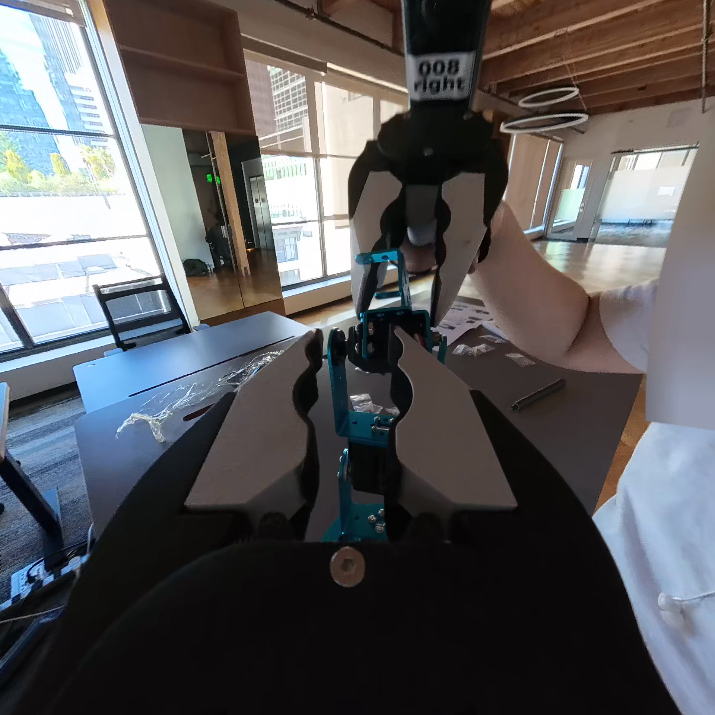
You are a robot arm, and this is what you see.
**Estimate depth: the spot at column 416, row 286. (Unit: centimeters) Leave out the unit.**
352.6

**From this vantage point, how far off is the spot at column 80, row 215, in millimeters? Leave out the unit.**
2618

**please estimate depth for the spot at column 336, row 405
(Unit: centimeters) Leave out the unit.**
17.5

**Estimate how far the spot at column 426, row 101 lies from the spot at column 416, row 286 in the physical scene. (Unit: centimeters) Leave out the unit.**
345.0

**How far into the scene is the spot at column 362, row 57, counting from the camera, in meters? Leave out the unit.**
3.597

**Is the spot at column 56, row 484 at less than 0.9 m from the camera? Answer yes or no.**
No.

